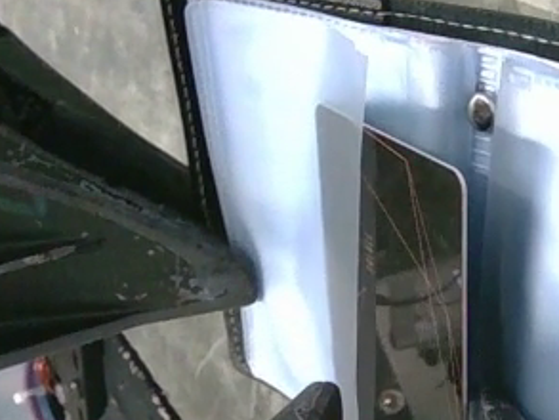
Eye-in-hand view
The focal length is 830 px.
sensor-to-point at <168, 361> distance (inches)	12.7
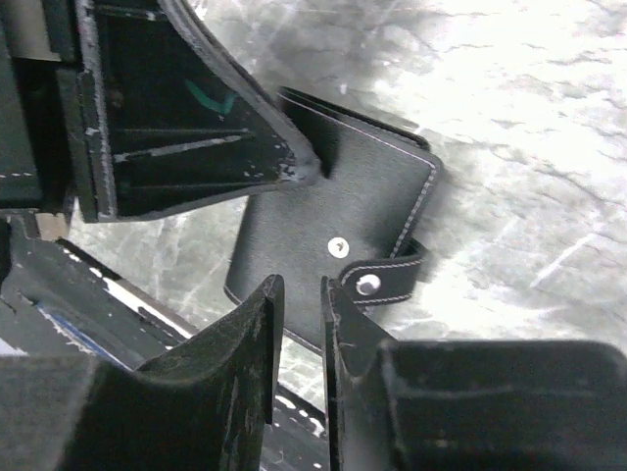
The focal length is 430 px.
sensor-to-point at <124, 306> distance (inches)	11.4
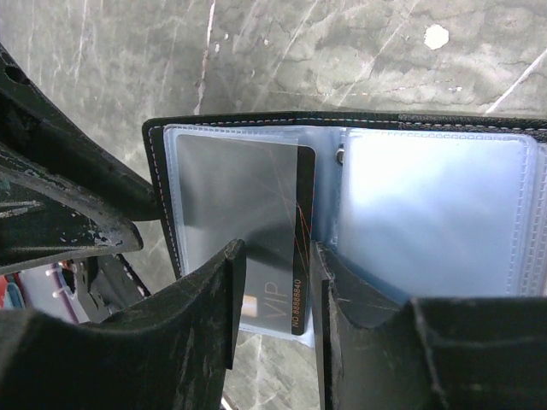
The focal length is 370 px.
sensor-to-point at <443, 98> distance (inches)	4.3
